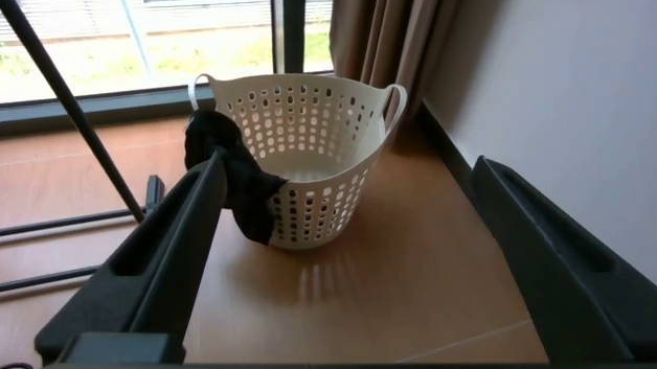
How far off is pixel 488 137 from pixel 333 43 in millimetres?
538

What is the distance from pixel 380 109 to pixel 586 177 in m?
0.455

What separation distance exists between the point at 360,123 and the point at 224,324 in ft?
1.840

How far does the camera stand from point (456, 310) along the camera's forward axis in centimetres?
75.7

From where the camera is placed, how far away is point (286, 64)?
1.022 m

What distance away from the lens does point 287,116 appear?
0.912 meters

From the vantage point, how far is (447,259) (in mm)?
842

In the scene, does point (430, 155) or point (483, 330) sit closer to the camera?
point (483, 330)

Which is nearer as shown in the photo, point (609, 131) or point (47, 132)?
point (609, 131)

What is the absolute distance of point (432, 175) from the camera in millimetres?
1031

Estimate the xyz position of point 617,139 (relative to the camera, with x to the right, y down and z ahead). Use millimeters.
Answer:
(548, -85, 644)

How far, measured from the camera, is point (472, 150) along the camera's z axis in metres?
1.014

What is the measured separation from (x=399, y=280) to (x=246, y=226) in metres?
0.374

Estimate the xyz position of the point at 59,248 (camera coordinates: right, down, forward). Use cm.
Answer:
(-62.5, 14.8, 77.1)

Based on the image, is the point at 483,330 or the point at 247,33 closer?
the point at 483,330

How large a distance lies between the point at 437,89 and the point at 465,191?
1.138 ft

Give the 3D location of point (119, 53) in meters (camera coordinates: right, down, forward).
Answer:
(-0.627, -0.393, 1.000)

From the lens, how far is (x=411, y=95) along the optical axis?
103.7cm

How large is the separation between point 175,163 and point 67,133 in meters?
0.364

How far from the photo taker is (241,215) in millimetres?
669

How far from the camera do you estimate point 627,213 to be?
65.4cm
